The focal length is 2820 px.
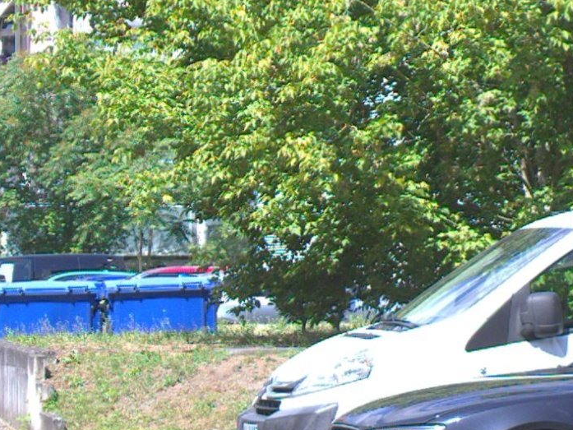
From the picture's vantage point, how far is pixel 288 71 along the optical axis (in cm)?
2378

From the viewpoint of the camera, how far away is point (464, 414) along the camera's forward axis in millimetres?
13593

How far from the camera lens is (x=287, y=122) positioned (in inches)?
934

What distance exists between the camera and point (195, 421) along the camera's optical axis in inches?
943

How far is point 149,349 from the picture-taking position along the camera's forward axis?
27564 mm

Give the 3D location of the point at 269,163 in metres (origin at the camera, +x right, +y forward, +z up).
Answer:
(-0.15, 24.46, 0.45)

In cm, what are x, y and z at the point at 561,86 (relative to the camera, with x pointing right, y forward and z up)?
(231, 2378, 107)

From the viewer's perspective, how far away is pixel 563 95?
938 inches

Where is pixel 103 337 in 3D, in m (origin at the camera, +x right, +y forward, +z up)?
(-1.92, 29.64, -1.28)

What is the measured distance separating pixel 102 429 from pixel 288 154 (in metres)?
2.89

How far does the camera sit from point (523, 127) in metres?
24.8

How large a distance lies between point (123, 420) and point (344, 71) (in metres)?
3.73

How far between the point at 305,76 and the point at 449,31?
1306 millimetres

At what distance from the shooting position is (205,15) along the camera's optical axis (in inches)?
1086

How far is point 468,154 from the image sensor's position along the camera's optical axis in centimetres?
2612
